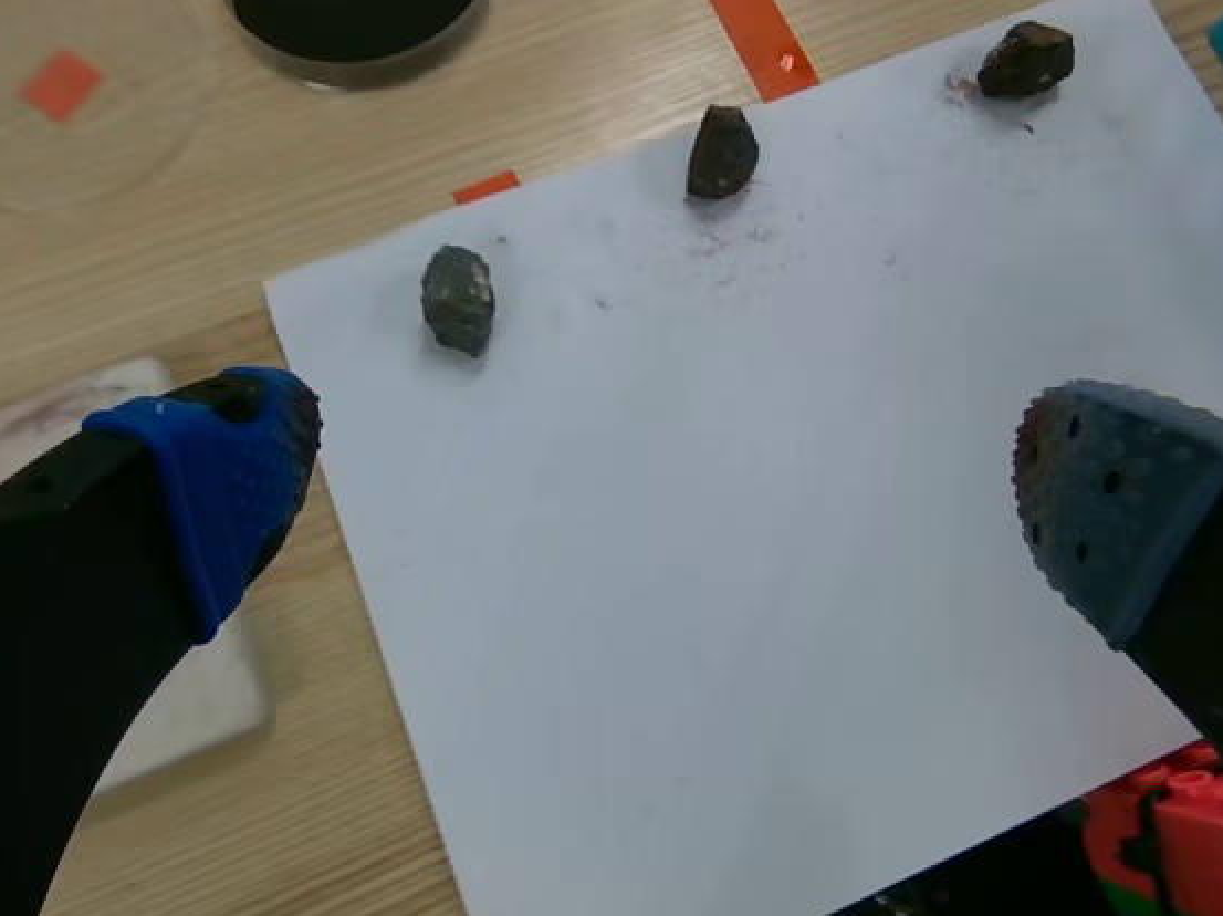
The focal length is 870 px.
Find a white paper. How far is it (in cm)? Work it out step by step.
Location: (733, 653)
Endpoints: (745, 197), (968, 843)
Span in the image = sqrt((968 - 745)^2 + (843 - 197)^2) = 683 px
Physical span ≈ 18.3 cm
Depth = focal length * physical span / span in the image = 870 * 18.3 / 683 = 23.3 cm
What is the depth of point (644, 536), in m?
0.23
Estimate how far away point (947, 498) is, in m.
0.24
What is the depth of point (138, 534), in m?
0.08
